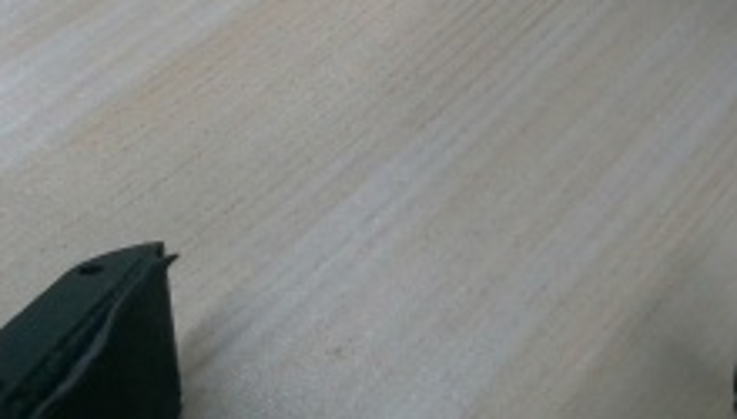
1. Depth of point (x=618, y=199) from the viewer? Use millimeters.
120
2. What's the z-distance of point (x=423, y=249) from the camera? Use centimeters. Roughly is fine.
12
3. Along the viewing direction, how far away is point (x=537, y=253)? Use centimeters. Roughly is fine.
12
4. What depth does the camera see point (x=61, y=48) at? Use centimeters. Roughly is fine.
14
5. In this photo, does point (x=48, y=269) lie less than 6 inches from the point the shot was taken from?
Yes.
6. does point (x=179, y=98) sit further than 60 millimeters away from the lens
Yes.
